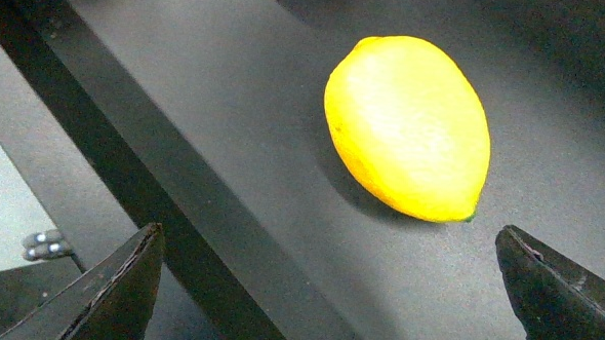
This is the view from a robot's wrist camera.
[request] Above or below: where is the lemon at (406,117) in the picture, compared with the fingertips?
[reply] above
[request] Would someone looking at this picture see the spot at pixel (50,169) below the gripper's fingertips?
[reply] no
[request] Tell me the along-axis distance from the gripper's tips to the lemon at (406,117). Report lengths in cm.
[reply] approximately 6.5 centimeters
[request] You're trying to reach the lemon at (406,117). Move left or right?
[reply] right
